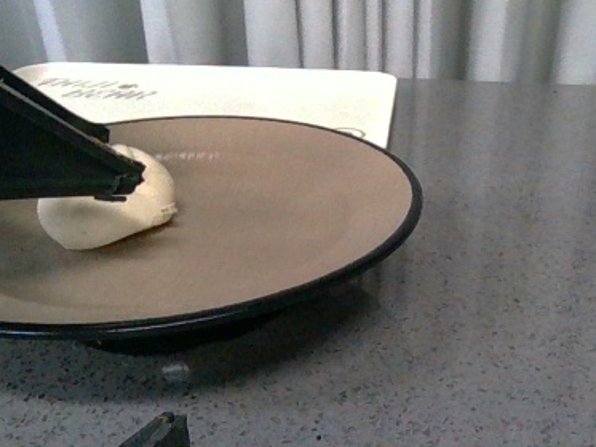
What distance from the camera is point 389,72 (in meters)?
0.722

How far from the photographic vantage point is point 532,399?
0.222 meters

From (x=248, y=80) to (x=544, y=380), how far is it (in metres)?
0.531

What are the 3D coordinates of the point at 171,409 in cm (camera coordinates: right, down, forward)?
(-4.5, 6.7, 23.1)

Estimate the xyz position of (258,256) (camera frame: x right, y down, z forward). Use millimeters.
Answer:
(-17, 15, 288)

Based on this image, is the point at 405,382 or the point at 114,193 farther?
the point at 114,193

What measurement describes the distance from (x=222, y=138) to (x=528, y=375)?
22.4cm

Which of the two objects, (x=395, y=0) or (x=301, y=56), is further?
(x=301, y=56)

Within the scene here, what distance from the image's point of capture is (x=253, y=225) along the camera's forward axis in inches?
12.43

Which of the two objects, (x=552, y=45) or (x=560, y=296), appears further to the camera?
(x=552, y=45)

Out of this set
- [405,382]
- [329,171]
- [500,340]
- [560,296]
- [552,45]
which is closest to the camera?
[405,382]

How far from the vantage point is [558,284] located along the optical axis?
29.8cm

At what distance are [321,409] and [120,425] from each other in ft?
0.230

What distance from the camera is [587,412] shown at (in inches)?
8.40

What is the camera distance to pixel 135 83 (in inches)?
27.43

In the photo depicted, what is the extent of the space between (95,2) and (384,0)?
1.033 feet

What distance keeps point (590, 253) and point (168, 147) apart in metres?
0.243

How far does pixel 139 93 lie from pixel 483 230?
16.57 inches

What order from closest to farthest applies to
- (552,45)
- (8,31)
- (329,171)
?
1. (329,171)
2. (552,45)
3. (8,31)

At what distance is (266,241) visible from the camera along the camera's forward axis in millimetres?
301

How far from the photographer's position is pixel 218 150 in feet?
1.239

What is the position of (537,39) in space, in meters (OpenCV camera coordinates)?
(0.267, -0.206, 0.704)

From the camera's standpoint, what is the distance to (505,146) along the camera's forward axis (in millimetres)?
501
